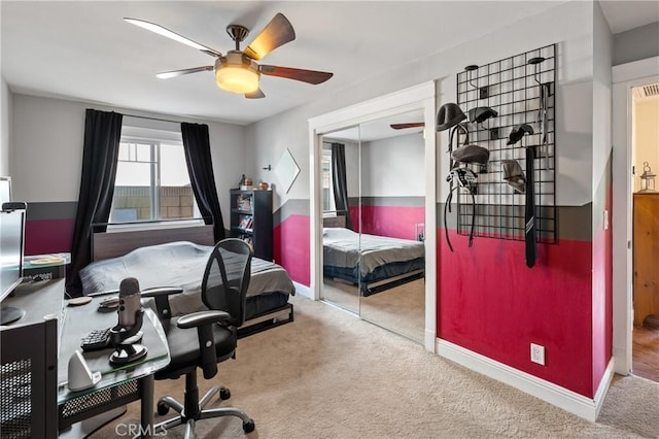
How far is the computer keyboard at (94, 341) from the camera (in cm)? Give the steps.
Endpoints: (81, 343), (111, 338)
Real span ≈ 11.9 cm
Span in the image = √((111 − 81)² + (343 − 338)²) = 30 px
Focal length ≈ 330 px
Depth = focal length × real span / span in the image = 330 × 11.9 / 30 = 130.9 cm
